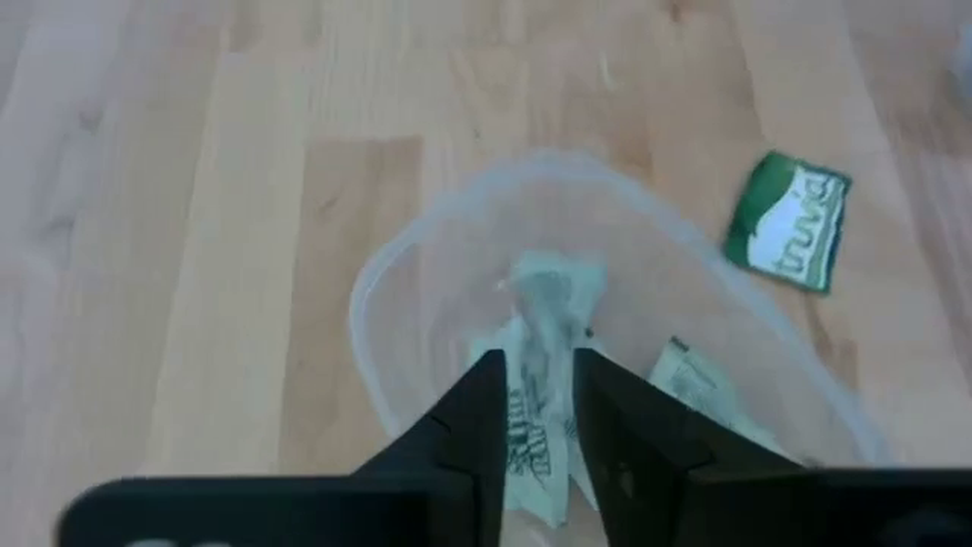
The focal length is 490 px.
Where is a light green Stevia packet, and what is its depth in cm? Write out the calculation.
Pixel: (787, 219)
Edge pixels: (739, 203), (840, 236)
Apparent size = √((840 - 739)² + (236 - 203)²) = 106 px
True size ≈ 3.8 cm
Distance = focal length · true size / apparent size = 490 · 3.8 / 106 = 17.6 cm
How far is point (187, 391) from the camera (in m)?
0.174
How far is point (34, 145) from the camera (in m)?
0.211
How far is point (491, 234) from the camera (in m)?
0.188
